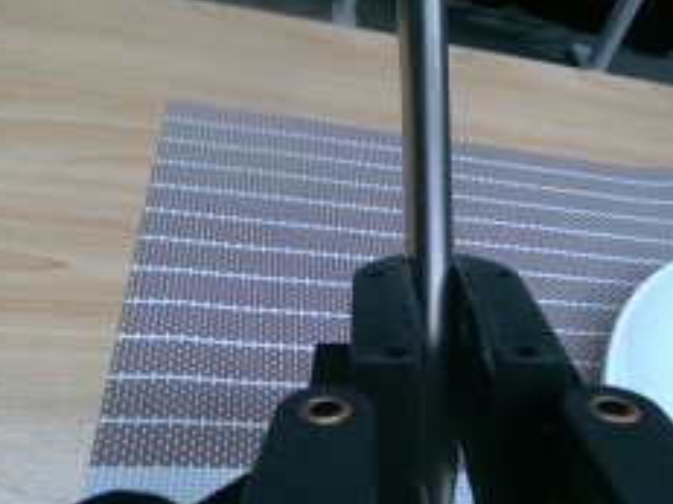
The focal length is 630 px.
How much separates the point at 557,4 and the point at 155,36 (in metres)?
1.96

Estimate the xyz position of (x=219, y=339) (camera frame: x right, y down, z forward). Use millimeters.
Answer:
(-33, 25, 179)

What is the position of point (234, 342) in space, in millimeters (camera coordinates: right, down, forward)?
(-29, 26, 179)

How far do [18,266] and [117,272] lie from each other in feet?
0.09

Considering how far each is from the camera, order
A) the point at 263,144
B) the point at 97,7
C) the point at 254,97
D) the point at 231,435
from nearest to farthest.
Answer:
the point at 231,435
the point at 263,144
the point at 254,97
the point at 97,7

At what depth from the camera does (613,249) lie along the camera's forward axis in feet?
0.79

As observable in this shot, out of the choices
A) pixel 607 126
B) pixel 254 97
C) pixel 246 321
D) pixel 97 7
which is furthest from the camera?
pixel 607 126

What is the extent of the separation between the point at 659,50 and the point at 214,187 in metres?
2.23

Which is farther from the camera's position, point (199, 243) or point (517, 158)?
point (517, 158)

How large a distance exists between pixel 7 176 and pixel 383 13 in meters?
1.69

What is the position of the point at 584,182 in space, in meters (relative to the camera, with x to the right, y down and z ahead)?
(0.108, -0.030, 0.270)

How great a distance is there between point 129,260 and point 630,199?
20.5 cm

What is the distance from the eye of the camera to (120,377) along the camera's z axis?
0.17 metres

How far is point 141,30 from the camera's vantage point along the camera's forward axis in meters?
0.28

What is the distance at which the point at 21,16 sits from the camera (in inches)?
10.76

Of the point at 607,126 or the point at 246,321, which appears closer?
the point at 246,321

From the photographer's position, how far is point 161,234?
202mm

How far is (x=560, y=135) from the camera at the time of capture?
0.29 m

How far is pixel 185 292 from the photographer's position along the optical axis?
0.19 metres

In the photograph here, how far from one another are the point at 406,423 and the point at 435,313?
24 millimetres

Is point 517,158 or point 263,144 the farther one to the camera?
point 517,158

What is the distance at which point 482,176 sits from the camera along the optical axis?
258 mm

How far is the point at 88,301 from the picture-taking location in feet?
0.59
